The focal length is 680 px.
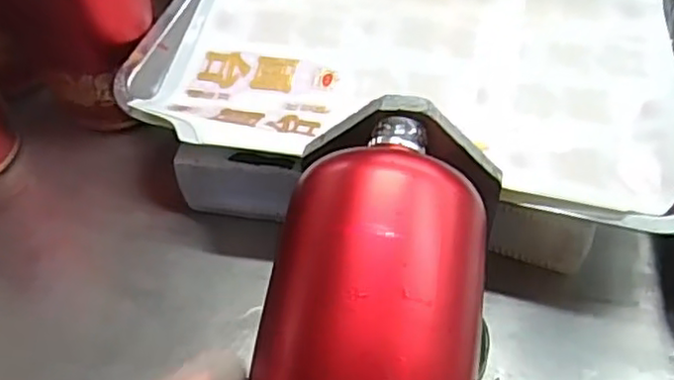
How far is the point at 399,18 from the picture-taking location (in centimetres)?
47.2

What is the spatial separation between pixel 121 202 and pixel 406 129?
226 millimetres

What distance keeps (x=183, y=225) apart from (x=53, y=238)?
7.8 centimetres

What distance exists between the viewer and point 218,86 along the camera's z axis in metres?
0.432

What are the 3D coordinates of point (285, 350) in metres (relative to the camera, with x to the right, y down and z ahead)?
(-0.018, 0.058, 0.246)

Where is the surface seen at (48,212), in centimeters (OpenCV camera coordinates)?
(-18.2, 1.4, 44.1)

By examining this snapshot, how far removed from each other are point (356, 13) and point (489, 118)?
0.434ft

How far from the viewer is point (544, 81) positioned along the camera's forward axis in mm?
425

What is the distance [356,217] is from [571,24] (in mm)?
281

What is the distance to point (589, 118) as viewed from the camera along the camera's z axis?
399 millimetres

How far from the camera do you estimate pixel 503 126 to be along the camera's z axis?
40.3 cm

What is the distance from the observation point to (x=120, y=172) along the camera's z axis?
0.465 m

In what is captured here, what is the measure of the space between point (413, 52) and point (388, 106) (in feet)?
0.515

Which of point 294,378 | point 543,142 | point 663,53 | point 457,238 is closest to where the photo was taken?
point 294,378

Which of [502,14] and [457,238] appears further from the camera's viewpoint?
[502,14]

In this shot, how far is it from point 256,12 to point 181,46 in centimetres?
6.1

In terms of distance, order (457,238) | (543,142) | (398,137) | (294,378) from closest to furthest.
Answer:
(294,378) → (457,238) → (398,137) → (543,142)

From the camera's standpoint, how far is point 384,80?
0.435m

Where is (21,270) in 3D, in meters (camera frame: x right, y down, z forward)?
(-0.186, 0.048, 0.412)

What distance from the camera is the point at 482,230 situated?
10.84 inches

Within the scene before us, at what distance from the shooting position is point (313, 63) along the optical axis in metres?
0.447

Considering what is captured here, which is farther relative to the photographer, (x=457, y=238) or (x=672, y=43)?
(x=672, y=43)

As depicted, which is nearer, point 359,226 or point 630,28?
point 359,226
